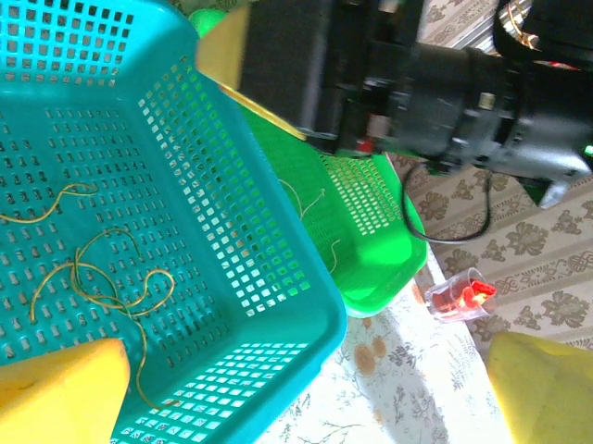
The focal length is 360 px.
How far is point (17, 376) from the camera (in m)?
0.07
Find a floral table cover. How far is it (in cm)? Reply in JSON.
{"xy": [404, 381], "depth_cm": 50.1}
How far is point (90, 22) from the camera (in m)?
0.30
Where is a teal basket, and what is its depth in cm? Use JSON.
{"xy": [107, 106], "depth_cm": 36.3}
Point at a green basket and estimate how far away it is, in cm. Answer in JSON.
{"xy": [380, 256], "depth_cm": 53.3}
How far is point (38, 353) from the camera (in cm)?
24.1
